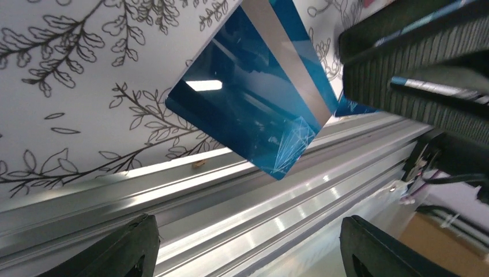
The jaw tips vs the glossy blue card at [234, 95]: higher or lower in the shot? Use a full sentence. In the shot, the jaw tips appear lower than the glossy blue card at [234, 95].
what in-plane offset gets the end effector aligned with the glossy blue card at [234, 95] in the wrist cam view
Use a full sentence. Lining up the fingers on the glossy blue card at [234, 95] means moving them 0.2 inches left and 1.9 inches up.
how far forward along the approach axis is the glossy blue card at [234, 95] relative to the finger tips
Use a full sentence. Counting only the direction the gripper points, the glossy blue card at [234, 95] is ahead of the jaw tips by 0.6 inches.
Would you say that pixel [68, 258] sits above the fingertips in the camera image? No.
